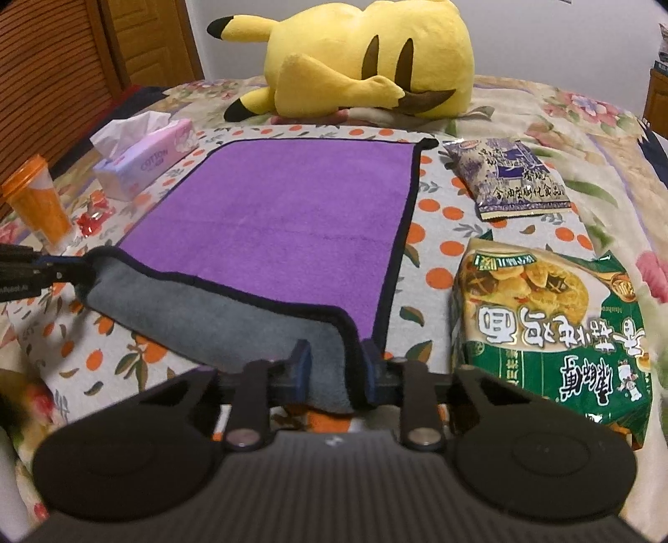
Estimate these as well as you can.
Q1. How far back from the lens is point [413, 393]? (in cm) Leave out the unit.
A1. 7.6

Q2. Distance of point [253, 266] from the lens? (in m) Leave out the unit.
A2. 0.242

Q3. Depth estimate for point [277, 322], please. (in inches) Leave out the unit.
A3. 7.5

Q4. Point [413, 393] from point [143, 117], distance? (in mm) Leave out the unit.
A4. 502

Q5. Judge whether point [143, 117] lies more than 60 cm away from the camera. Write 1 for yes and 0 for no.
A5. 0

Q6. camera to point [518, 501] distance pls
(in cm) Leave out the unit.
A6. 3.3

